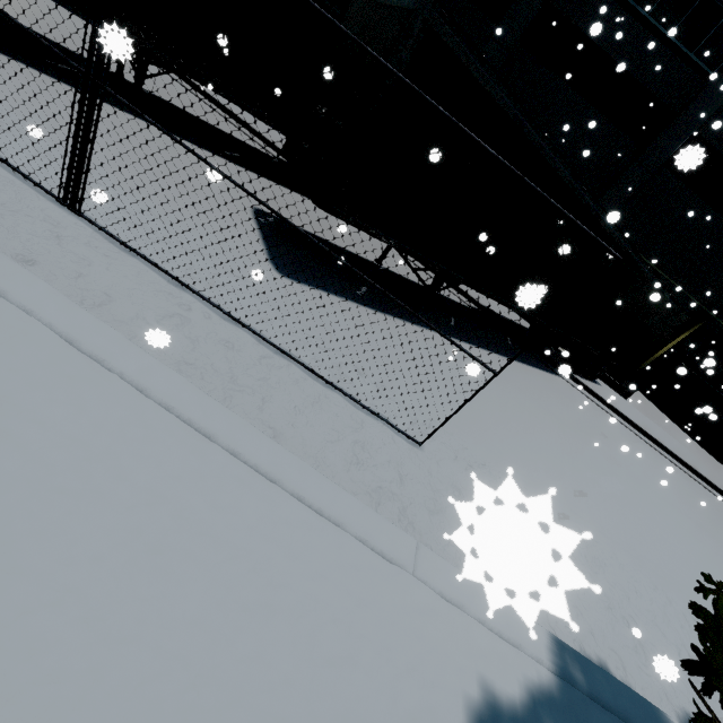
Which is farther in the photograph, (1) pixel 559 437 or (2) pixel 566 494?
(1) pixel 559 437

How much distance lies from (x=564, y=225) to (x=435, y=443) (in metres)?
6.05

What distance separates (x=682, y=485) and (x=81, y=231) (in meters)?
17.3

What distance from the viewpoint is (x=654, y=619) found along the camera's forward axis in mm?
5066

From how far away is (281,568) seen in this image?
8.22ft

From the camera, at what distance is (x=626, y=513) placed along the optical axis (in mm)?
7602

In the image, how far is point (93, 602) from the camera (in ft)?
6.07

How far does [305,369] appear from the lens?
4547 millimetres

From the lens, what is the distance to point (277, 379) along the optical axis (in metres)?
4.11

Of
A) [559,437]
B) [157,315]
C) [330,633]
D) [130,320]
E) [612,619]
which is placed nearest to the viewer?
[330,633]

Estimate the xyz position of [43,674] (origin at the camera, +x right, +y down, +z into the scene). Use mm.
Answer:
(-1403, 1383, 1595)

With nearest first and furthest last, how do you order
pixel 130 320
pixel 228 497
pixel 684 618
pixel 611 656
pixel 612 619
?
1. pixel 228 497
2. pixel 130 320
3. pixel 611 656
4. pixel 612 619
5. pixel 684 618

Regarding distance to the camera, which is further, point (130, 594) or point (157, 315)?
point (157, 315)

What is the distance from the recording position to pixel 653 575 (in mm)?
6281

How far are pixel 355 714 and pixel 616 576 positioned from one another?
16.5ft

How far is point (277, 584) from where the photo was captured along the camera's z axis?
2.41m

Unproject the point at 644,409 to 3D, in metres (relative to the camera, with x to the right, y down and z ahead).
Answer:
(16.35, 2.77, 20.89)

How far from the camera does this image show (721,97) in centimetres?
1412

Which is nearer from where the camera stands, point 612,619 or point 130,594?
point 130,594

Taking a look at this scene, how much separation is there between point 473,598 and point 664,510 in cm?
920

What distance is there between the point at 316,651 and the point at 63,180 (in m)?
5.76

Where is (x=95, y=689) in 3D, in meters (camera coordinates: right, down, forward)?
(-1.21, 1.50, 1.65)

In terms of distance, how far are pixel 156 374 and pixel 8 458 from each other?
108cm
